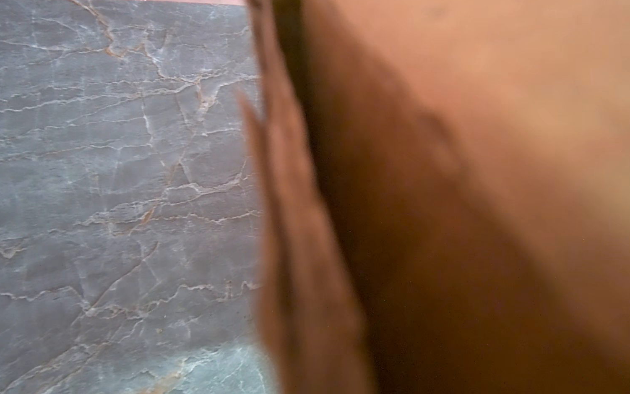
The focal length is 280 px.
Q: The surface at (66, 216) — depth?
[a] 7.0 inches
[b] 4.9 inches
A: [a]
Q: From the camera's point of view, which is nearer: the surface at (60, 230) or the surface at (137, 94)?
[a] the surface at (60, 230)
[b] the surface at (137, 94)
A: [a]
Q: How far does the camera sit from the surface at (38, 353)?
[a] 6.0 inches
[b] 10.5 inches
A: [a]
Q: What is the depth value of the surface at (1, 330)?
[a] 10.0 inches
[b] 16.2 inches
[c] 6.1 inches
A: [c]
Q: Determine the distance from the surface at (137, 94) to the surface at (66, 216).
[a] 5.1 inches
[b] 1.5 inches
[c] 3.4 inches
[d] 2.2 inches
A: [c]
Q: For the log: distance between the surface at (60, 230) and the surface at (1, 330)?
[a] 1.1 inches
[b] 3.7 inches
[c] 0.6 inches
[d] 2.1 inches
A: [d]
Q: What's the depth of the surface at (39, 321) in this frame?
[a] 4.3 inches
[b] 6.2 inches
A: [b]
